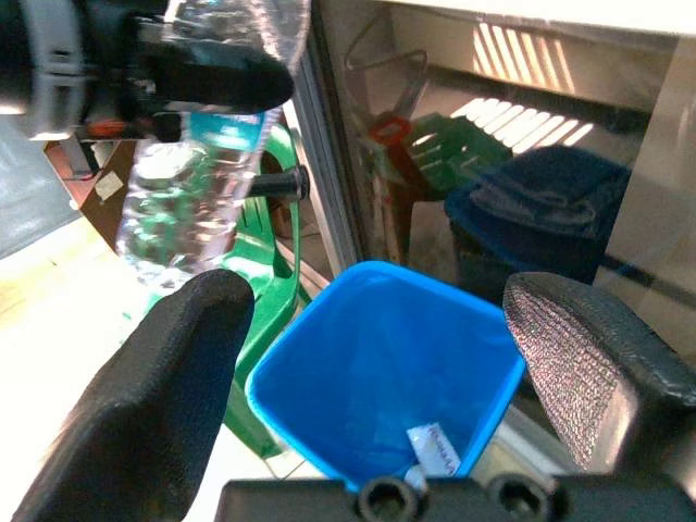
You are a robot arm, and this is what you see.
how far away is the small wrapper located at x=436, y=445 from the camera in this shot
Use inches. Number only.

28.9

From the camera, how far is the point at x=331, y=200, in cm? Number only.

80.9

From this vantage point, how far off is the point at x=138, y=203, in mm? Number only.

209

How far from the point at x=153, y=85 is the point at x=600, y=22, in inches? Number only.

11.7

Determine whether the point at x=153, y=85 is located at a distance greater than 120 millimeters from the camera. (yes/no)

Yes.

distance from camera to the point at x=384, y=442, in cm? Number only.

69.2

